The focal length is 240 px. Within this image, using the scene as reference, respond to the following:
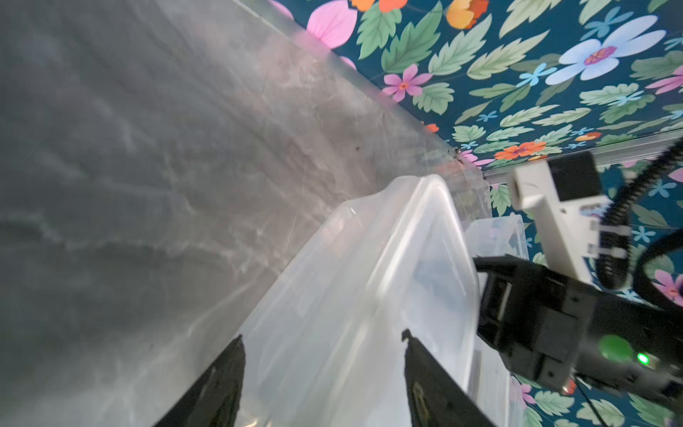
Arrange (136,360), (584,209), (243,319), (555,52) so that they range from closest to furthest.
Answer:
(136,360)
(243,319)
(584,209)
(555,52)

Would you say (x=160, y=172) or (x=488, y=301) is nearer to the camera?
(x=160, y=172)

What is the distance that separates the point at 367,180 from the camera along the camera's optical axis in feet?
0.780

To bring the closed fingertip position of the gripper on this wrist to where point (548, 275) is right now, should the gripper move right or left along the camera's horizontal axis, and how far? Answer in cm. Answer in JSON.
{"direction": "right", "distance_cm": 14.9}

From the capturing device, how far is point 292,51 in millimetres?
187

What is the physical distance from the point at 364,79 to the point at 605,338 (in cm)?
26.9

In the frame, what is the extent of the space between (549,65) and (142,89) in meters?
0.389

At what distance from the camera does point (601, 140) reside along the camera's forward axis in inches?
17.76

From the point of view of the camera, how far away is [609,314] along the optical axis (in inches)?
5.63

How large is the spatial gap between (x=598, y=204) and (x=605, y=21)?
192 mm

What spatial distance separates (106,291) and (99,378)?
0.032 m

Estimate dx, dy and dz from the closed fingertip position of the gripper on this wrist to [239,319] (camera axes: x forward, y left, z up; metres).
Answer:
(0.041, 0.052, -0.006)

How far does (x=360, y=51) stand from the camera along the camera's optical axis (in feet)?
0.786

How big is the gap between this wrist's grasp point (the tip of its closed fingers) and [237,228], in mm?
84

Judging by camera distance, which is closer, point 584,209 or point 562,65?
point 584,209

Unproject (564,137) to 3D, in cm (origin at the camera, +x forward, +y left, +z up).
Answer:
(43.7, -43.2, 13.3)

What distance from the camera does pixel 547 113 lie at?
0.361 metres

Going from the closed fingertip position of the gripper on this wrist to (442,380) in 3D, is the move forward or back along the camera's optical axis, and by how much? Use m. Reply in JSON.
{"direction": "back", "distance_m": 0.025}

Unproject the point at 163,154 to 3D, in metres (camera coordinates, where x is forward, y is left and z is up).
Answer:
(0.119, 0.083, 0.028)

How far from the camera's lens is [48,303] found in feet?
0.289

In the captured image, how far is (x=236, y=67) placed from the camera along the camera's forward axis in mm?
152

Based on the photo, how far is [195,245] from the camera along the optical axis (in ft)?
0.408

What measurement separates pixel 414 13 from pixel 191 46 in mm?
184

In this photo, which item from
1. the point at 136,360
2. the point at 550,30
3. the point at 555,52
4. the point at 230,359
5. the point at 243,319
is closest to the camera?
the point at 230,359

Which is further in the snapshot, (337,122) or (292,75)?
(337,122)

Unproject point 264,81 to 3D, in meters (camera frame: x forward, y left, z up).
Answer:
(0.166, 0.046, 0.087)

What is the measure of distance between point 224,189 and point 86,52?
7.7cm
